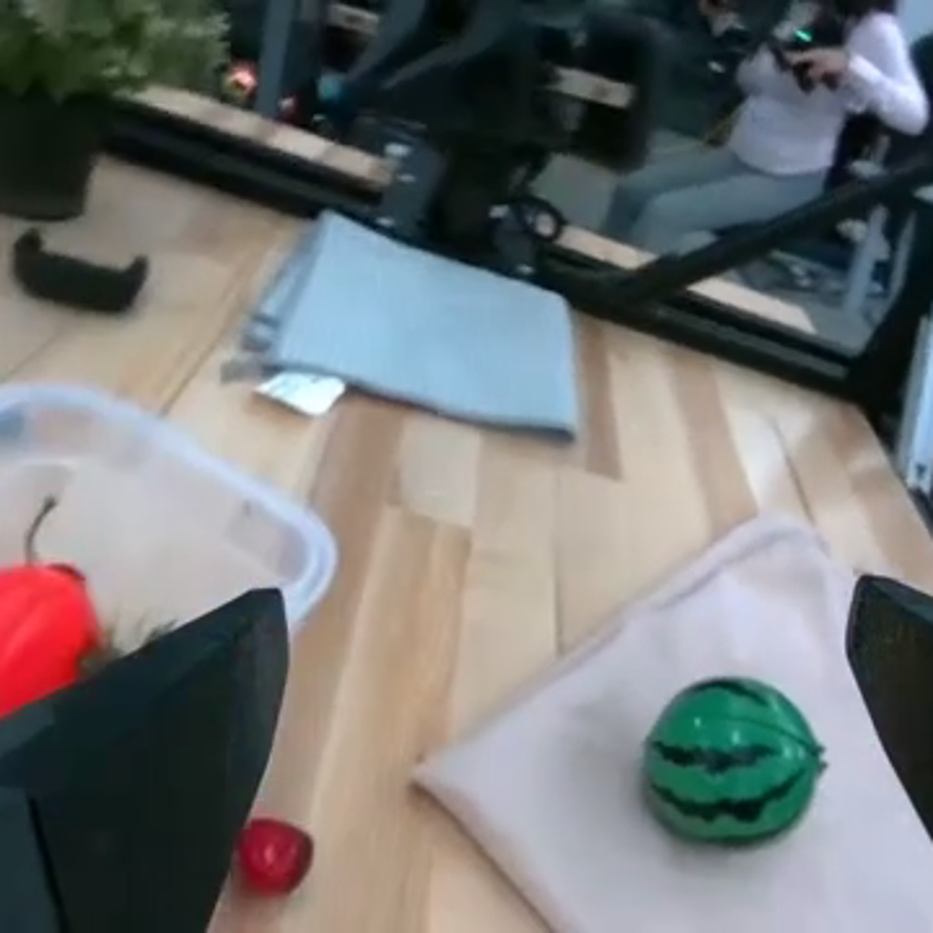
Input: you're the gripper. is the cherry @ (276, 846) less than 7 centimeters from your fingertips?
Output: No
